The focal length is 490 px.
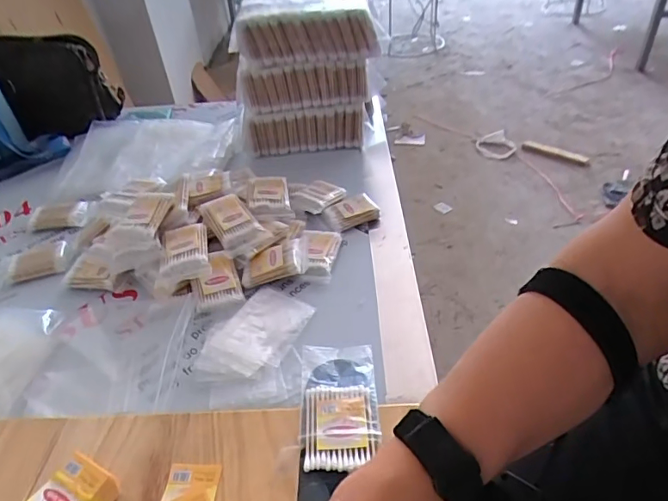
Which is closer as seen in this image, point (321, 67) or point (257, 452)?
point (257, 452)

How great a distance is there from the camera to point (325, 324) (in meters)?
0.551

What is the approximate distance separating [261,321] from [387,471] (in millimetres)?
300

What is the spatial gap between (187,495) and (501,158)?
153.8cm

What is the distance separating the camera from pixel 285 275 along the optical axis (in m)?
0.590

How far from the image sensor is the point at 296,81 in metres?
0.827

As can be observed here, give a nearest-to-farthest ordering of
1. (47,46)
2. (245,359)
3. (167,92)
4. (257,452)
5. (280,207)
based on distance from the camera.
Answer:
(257,452) → (245,359) → (280,207) → (47,46) → (167,92)

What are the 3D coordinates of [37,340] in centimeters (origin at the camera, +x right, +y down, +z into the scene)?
(-32.1, 9.7, 51.6)

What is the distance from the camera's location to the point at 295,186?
2.422 feet

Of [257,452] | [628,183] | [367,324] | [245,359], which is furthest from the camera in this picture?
[628,183]

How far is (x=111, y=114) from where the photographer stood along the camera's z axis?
3.251ft

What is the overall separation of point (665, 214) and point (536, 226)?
48.41 inches

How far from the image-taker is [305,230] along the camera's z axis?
2.168 ft

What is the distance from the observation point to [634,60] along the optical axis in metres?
2.184

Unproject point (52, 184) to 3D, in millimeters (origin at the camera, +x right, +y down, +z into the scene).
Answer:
(-486, -113, 822)

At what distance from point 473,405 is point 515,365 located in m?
0.033

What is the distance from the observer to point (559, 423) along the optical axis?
0.928 ft

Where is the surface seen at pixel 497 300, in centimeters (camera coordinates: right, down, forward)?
(39.3, 12.1, 117.7)

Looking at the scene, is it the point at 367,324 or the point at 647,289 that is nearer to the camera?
the point at 647,289

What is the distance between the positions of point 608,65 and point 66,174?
7.572 feet

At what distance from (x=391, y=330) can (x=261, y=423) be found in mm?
192

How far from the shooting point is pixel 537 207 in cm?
145.6
